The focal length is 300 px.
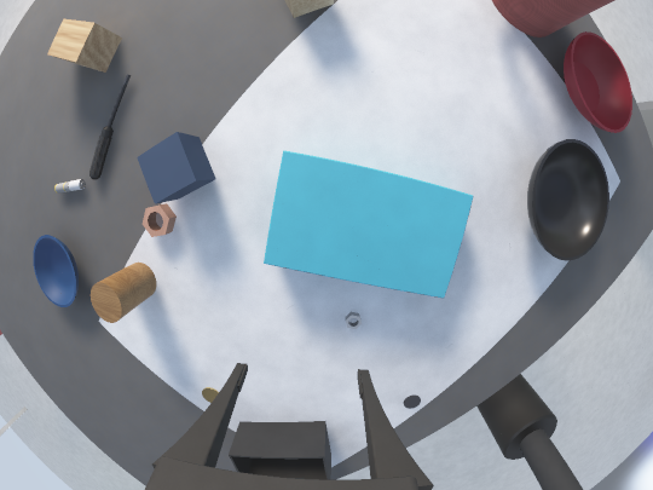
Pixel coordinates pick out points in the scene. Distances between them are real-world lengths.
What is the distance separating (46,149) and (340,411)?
441mm

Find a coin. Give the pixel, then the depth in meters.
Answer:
(411, 402), 0.280 meters

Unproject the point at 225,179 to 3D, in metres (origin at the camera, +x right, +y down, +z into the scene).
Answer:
(-0.082, -0.053, 0.233)

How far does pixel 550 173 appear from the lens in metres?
0.222

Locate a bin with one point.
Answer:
[282, 445]

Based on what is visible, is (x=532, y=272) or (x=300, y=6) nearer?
(x=300, y=6)

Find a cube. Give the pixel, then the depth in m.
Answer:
[175, 167], 0.192 m

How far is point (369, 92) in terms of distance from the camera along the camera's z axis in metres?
0.215

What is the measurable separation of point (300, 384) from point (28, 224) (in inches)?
15.12

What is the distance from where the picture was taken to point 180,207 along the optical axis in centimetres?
23.8

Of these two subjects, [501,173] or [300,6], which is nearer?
[300,6]

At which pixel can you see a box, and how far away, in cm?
[365, 225], 20.2 cm

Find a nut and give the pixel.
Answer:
[353, 316]

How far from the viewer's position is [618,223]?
0.770ft

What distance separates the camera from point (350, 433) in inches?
11.59

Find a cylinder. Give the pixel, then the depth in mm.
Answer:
(122,292), 203 mm

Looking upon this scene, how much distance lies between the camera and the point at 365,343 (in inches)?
10.44

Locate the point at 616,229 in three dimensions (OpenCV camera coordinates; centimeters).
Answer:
(33.8, -1.9, 23.6)

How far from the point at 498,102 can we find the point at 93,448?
2.920 m

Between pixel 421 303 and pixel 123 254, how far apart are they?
286 millimetres

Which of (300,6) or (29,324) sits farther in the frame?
(29,324)

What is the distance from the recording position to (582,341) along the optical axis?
1185 millimetres

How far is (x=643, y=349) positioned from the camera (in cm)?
122.7
